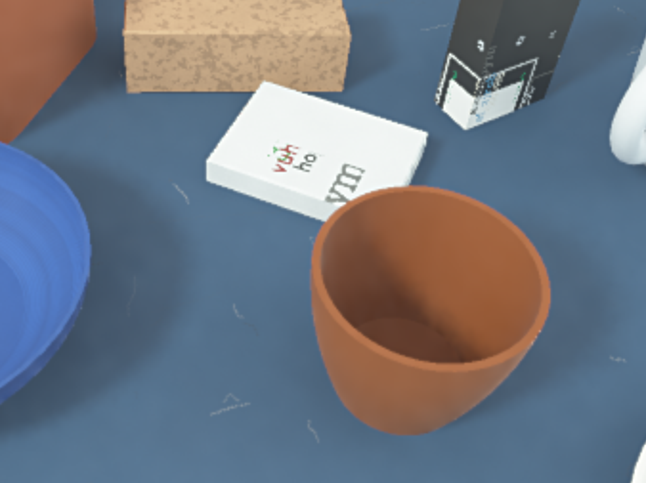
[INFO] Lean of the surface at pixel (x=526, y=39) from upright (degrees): 0°
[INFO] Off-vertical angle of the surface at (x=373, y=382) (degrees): 9°
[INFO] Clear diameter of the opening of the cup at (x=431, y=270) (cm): 5.6 cm
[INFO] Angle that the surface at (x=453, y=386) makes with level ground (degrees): 85°
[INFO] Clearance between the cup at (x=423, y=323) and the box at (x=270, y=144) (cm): 2.6 cm
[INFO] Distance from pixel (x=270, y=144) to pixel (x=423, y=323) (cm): 8.3 cm
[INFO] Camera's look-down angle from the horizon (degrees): 48°
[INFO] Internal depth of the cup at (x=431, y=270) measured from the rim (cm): 4.5 cm
